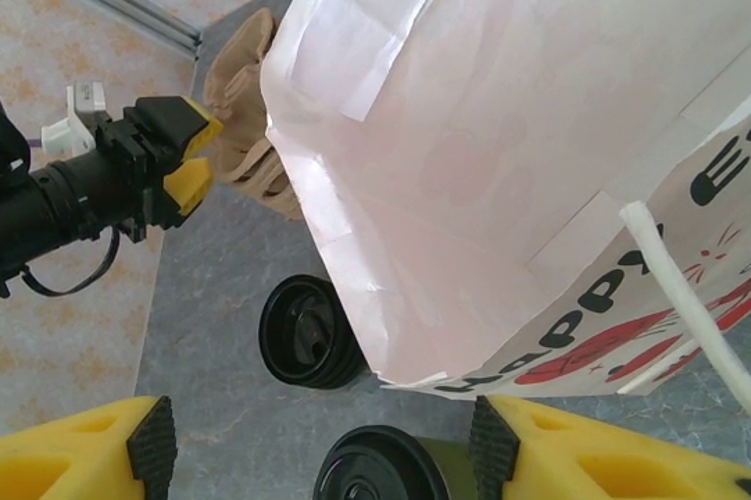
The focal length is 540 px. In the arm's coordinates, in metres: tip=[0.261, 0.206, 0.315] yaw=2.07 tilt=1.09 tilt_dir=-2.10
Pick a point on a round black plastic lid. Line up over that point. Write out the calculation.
Round black plastic lid: pixel (379, 490)
Going straight down, the gripper lands at: (718, 438)
Error right in the picture ≈ -0.136 m
Error up in the picture ≈ -0.025 m
Picture right, in the arm's axes = (cos(yaw), sin(yaw)) = (cos(2.07), sin(2.07)) = (-0.479, 0.878)
Picture up, in the arm's axes = (-sin(yaw), cos(yaw)) = (-0.878, -0.479)
Move = error right × picture right + error up × picture up = -0.136 × (-0.479, 0.878) + (-0.025) × (-0.878, -0.479) = (0.087, -0.107) m
Goal = tip + move = (0.261, 0.206) + (0.087, -0.107) = (0.348, 0.099) m
Length of the move = √(0.087² + (-0.107)²) = 0.138 m
Lined up already (within 0.02 m)? 0.138 ≥ 0.02, so no
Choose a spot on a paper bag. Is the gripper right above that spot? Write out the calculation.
Paper bag: pixel (505, 63)
Going straight down, the gripper lands at: (718, 438)
Error right in the picture ≈ -0.017 m
Error up in the picture ≈ 0.171 m
Picture right, in the arm's axes = (cos(yaw), sin(yaw)) = (cos(2.07), sin(2.07)) = (-0.479, 0.878)
Picture up, in the arm's axes = (-sin(yaw), cos(yaw)) = (-0.878, -0.479)
Move = error right × picture right + error up × picture up = -0.017 × (-0.479, 0.878) + 0.171 × (-0.878, -0.479) = (-0.142, -0.097) m
Goal = tip + move = (0.261, 0.206) + (-0.142, -0.097) = (0.119, 0.109) m
Length of the move = √((-0.142)² + (-0.097)²) = 0.172 m
Lined up (within 0.02 m)? 0.172 ≥ 0.02, so no
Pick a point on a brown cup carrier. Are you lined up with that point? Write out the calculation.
Brown cup carrier: pixel (247, 163)
Going straight down, the gripper lands at: (718, 438)
Error right in the picture ≈ -0.241 m
Error up in the picture ≈ 0.205 m
Picture right, in the arm's axes = (cos(yaw), sin(yaw)) = (cos(2.07), sin(2.07)) = (-0.479, 0.878)
Picture up, in the arm's axes = (-sin(yaw), cos(yaw)) = (-0.878, -0.479)
Move = error right × picture right + error up × picture up = -0.241 × (-0.479, 0.878) + 0.205 × (-0.878, -0.479) = (-0.065, -0.310) m
Goal = tip + move = (0.261, 0.206) + (-0.065, -0.310) = (0.196, -0.104) m
Length of the move = √((-0.065)² + (-0.310)²) = 0.317 m
Lined up (within 0.02 m)? 0.317 ≥ 0.02, so no
